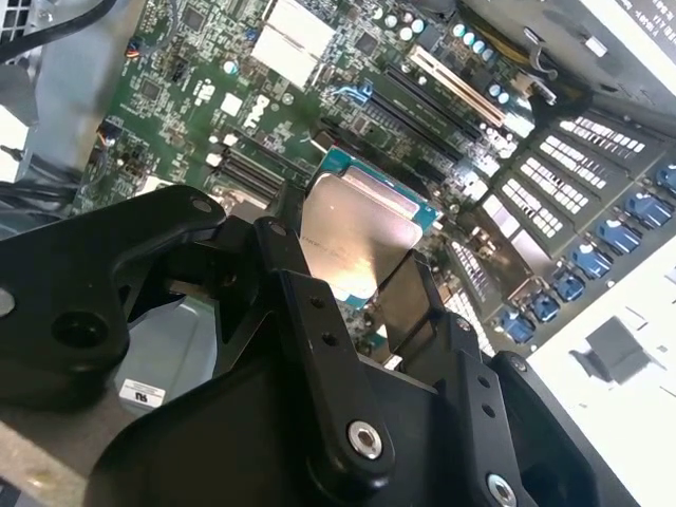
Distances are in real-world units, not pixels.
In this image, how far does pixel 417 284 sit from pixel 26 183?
365 millimetres

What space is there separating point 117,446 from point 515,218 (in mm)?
305

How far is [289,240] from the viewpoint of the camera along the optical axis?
0.373 feet

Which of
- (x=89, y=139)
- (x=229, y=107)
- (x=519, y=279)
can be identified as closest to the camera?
(x=519, y=279)

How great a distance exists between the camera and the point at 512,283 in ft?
0.916

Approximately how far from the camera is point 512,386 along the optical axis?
0.349 ft

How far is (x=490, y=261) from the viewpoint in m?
0.309

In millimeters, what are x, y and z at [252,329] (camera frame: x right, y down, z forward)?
(-19, 17, 94)

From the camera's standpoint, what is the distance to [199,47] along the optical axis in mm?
288

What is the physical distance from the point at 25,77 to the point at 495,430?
323 millimetres

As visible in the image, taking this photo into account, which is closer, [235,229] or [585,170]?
[235,229]

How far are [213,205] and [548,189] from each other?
0.848 feet

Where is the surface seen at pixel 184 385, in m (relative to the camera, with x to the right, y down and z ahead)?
(-0.122, 0.105, 0.331)

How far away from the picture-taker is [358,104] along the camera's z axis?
311 millimetres

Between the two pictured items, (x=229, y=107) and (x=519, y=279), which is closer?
(x=519, y=279)

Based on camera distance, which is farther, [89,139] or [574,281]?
[89,139]

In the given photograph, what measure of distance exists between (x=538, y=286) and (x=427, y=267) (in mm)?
157

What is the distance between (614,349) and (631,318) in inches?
5.66

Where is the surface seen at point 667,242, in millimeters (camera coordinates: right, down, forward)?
(165, -5, 207)

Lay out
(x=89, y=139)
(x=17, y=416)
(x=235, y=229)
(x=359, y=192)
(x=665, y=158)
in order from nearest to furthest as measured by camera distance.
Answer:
(x=17, y=416) → (x=235, y=229) → (x=359, y=192) → (x=665, y=158) → (x=89, y=139)

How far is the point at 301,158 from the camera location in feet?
1.087

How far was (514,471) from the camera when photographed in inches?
2.81

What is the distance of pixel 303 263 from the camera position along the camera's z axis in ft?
0.345
